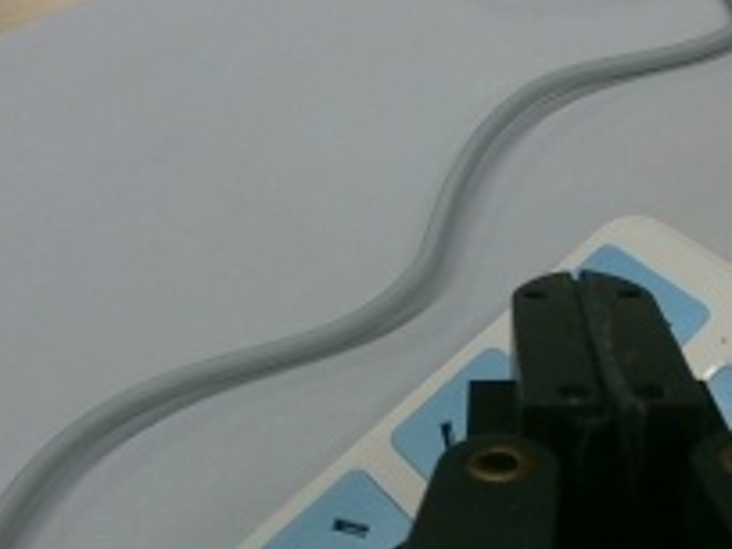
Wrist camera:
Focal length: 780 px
Q: Work out how far the point at <392, 432> is from the camera's viewpoint.
A: 18.0 centimeters
Q: Work out how far the point at <306, 514> is from the camera's viewpoint.
A: 17.4 centimeters
Q: Work out how far the point at <73, 52> is from the camera's viewpoint.
A: 36.3 centimeters
Q: Work out how far the point at <374, 479> is from the camera's viewpoint.
A: 17.5 centimeters
Q: Work out how far the point at <91, 80> is from the camera's viewpoint.
A: 34.7 centimeters
Q: Work out how far the point at <507, 1> is from the camera's viewpoint.
A: 31.8 centimeters
